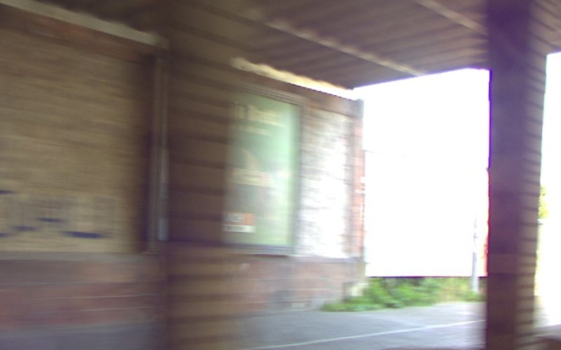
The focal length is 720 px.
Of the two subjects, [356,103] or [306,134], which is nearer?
[306,134]

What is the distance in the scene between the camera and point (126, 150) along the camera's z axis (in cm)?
1066

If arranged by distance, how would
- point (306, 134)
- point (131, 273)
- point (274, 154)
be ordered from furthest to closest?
point (306, 134)
point (274, 154)
point (131, 273)

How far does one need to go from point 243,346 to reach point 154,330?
1.51m

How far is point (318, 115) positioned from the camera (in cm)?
1458

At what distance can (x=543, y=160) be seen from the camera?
19.2ft

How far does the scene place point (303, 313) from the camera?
12.9m

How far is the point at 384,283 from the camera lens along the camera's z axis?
16.4 meters

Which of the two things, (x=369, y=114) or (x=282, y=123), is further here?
(x=369, y=114)

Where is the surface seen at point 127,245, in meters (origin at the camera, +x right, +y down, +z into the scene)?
(-2.30, 1.02, 10.67)

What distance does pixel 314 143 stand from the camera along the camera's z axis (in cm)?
1443

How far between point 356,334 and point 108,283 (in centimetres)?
363

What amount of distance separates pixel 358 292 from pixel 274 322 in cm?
397

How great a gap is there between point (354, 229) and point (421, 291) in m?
2.44

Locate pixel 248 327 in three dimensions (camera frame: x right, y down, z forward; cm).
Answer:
(-48, 217, 1060)

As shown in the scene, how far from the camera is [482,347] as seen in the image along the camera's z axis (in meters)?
5.83

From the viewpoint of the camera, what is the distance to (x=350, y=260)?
15.0 m

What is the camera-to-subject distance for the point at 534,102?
229 inches

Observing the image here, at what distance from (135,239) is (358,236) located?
605 cm

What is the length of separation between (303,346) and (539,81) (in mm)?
4537

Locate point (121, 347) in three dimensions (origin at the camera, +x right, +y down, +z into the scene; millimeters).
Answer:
(-1842, 1931, 8086)

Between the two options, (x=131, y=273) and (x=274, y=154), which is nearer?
(x=131, y=273)

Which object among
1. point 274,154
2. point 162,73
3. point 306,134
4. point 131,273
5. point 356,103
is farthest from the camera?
point 356,103
